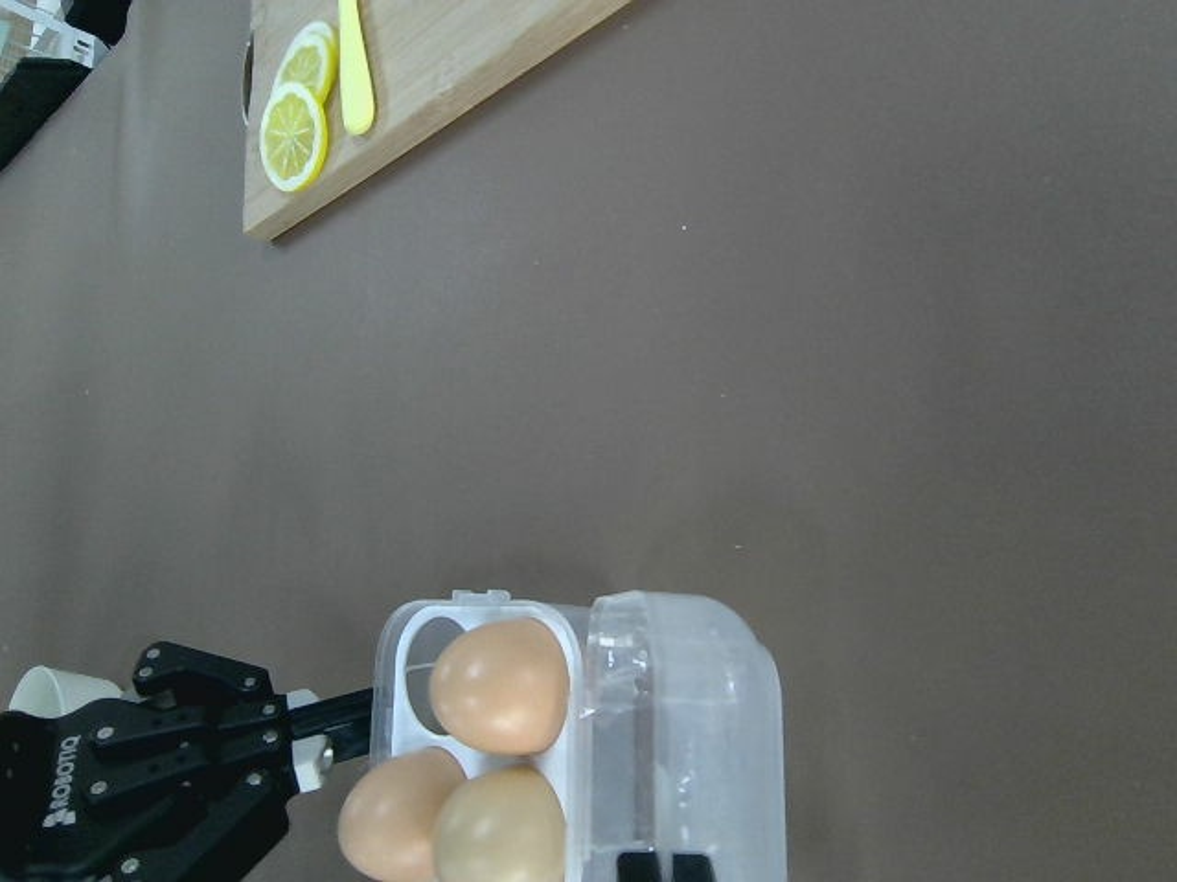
Query: Planning a pinch grasp: is the egg at (501, 678) narrower than the 6.3 cm finger gap? Write 1 for yes and 0 for no.
Result: 1
